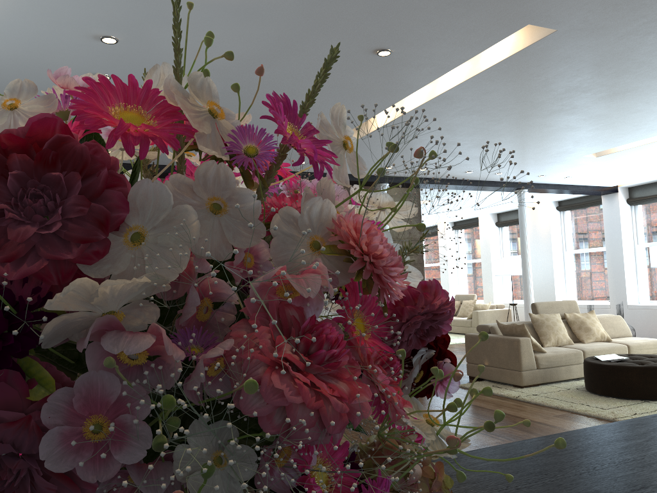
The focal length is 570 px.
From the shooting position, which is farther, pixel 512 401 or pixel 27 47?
pixel 512 401

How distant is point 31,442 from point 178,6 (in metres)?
0.26

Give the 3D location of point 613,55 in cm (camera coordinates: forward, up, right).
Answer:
(450, 151, 226)

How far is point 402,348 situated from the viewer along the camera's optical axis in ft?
1.65

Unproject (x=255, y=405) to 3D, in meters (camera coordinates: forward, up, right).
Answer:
(0.30, -0.08, -0.04)

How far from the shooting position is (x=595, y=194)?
448 inches

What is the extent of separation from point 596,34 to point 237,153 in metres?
4.49

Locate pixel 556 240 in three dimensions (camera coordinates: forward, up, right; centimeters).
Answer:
(1289, 14, 517)

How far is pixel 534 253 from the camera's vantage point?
1329 centimetres

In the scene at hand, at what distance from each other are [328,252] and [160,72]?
173 mm

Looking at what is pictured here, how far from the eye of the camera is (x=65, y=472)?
12.0 inches

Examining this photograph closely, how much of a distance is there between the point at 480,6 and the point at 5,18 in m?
2.95

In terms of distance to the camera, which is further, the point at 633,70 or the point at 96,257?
the point at 633,70

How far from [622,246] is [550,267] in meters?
1.89

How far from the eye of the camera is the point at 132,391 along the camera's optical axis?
0.30 metres

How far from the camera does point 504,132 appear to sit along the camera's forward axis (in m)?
6.71

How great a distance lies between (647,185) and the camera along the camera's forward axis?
10997 millimetres

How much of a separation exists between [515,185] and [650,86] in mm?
4889

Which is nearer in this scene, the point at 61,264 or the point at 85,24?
the point at 61,264

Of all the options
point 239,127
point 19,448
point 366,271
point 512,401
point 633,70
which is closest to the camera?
point 19,448

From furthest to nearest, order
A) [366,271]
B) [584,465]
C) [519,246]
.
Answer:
[519,246], [584,465], [366,271]

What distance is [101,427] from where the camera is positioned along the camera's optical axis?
0.93ft

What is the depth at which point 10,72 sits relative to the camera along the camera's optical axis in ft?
14.2
